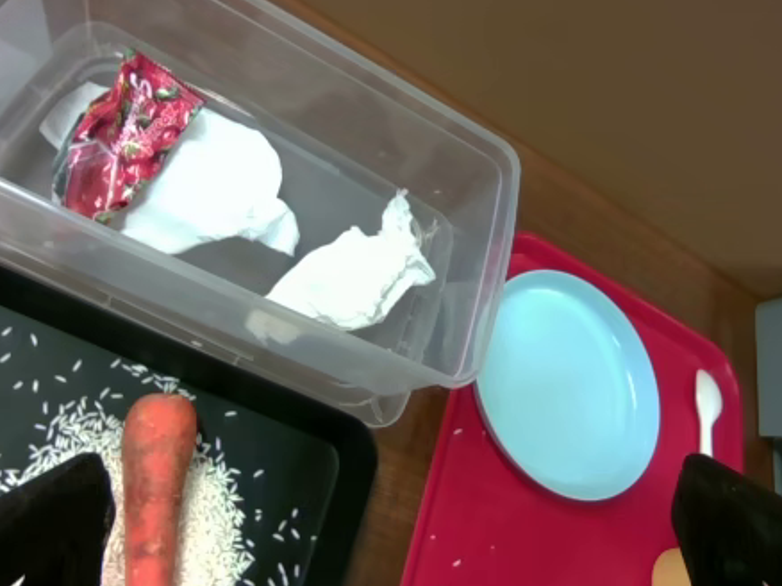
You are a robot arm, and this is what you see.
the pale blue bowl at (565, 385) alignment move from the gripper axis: right: 5 in, then down: 9 in
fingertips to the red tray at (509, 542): right: 3 in, then down: 11 in, then forward: 8 in
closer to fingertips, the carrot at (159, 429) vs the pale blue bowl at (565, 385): the carrot
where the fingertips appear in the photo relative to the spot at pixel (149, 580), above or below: above
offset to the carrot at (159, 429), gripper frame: left: 5 in, then down: 5 in, then forward: 7 in
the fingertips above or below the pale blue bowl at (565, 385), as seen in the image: below
